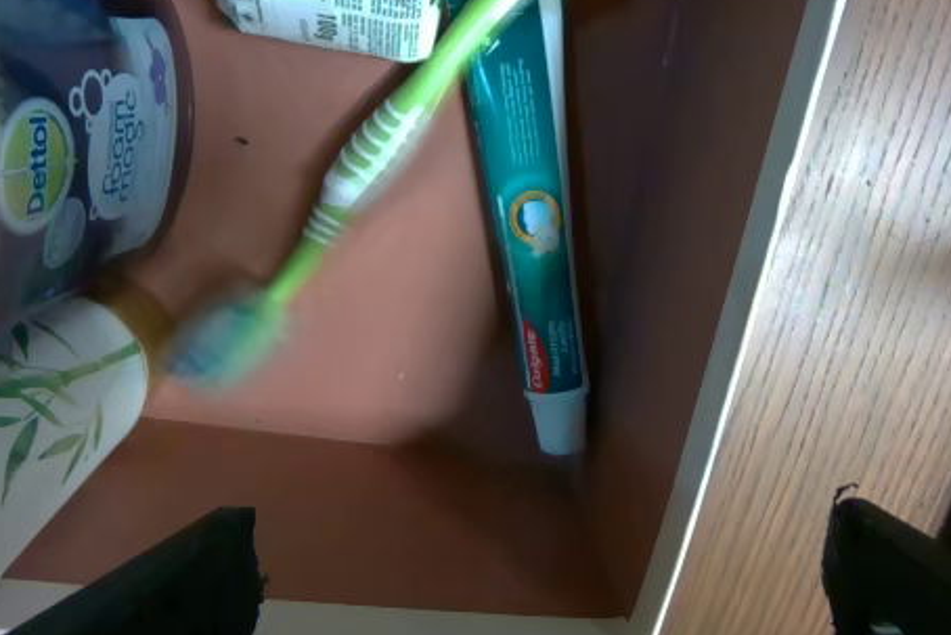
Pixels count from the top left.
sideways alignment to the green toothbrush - Left: 9.0 centimetres
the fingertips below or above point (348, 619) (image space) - Above
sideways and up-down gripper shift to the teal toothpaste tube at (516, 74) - Left: 0.3 centimetres, then up: 4.3 centimetres
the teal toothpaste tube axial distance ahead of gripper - 13.4 centimetres
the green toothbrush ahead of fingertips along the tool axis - 10.6 centimetres
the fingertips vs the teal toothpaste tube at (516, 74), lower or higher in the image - Lower
